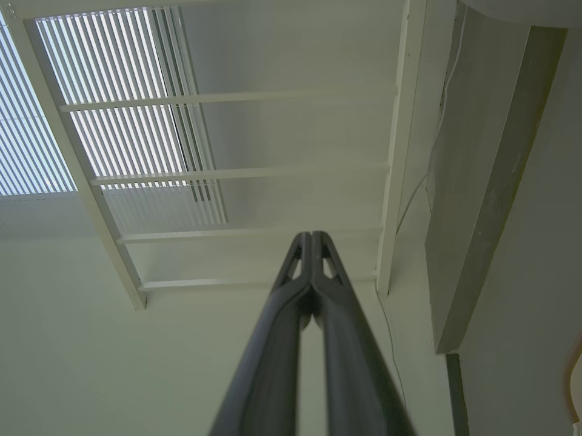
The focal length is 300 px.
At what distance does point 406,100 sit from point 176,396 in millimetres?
1098

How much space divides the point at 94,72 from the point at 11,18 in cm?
18.4

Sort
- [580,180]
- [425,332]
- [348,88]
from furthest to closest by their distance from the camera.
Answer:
[425,332] > [348,88] > [580,180]

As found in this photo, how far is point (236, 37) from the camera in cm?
83.4

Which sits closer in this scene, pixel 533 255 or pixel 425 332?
pixel 533 255

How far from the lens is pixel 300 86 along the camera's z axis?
0.90 meters

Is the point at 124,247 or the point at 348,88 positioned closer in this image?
the point at 348,88

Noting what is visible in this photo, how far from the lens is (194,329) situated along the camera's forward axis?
1.01 meters

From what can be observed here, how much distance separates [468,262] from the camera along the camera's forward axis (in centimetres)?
75.0

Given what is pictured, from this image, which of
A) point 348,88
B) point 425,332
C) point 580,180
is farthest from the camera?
point 425,332

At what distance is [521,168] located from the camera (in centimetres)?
60.7

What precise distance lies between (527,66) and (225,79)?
744 millimetres

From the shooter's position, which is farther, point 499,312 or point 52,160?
point 52,160

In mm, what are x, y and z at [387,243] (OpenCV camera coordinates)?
(295, 79, 887)

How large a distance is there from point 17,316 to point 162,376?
60.4cm

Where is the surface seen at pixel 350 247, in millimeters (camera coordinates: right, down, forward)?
(213, 107, 1037)

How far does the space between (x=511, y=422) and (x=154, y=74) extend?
125.9cm

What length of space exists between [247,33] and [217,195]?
49.8 centimetres

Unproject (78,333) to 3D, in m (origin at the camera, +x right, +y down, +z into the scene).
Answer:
(-0.741, 0.404, 1.038)

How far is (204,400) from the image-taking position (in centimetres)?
94.5

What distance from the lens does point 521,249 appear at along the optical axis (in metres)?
0.64

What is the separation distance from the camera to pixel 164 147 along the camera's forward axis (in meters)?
0.86

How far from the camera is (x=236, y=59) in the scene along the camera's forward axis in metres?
0.86
